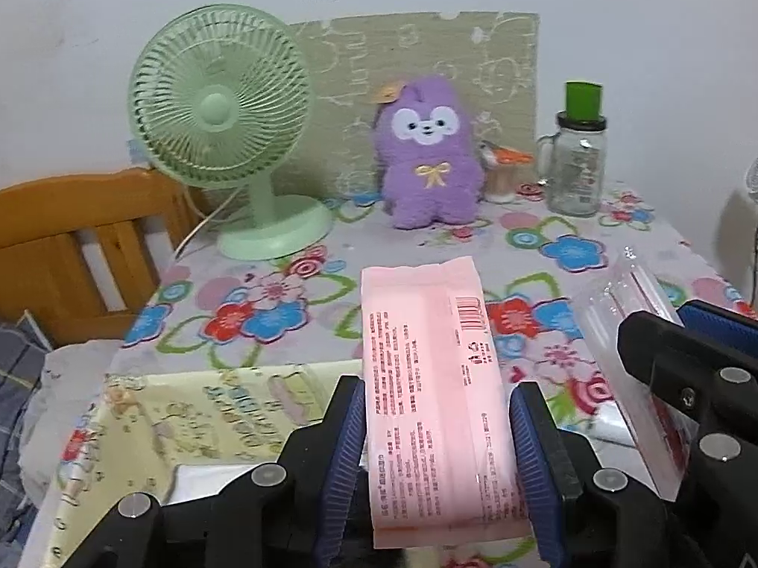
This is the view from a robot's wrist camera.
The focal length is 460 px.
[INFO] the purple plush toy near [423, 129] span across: 5.2 in
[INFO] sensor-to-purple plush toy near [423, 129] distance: 23.9 in
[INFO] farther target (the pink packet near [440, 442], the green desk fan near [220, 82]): The green desk fan
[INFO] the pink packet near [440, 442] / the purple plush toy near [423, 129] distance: 21.5 in
